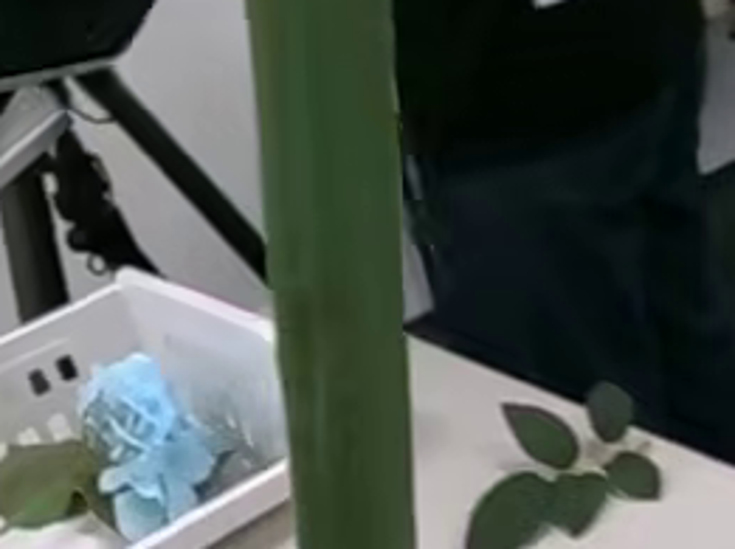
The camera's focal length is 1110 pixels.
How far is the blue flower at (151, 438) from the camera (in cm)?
75.9
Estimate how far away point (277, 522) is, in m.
0.717
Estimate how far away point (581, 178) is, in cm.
103.2
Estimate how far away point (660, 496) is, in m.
0.631
